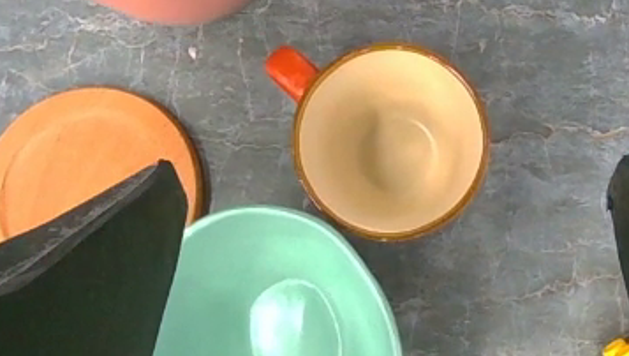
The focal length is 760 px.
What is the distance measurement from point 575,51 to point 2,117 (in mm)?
236

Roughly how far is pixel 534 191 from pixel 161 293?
0.188 meters

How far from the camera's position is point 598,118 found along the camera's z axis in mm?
290

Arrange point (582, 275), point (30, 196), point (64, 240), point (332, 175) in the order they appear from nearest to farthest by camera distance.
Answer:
point (64, 240) → point (332, 175) → point (582, 275) → point (30, 196)

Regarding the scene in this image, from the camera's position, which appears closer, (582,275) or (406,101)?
(406,101)

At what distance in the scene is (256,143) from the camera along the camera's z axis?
0.311m

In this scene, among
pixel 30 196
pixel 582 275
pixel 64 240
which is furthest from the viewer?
pixel 30 196

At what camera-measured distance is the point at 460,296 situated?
0.293 m

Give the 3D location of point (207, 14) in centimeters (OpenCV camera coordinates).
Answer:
(-3.9, -6.1, 28.3)

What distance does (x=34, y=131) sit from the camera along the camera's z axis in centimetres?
31.9

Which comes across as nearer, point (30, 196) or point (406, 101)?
point (406, 101)

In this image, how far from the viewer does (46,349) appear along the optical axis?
100 millimetres

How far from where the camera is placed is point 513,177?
11.56 inches

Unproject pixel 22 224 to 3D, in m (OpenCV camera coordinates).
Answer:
(-0.113, 0.017, 0.317)

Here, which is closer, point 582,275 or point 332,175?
point 332,175

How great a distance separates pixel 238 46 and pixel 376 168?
0.318ft

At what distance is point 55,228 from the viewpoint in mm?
114

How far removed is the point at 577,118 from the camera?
29.1 cm

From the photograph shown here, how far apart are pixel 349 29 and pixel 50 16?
0.127 m

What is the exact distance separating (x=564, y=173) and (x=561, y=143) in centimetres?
1.2

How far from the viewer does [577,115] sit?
0.292 m

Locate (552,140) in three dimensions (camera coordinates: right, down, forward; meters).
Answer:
(0.094, -0.015, 0.292)

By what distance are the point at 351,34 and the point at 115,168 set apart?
4.25 inches
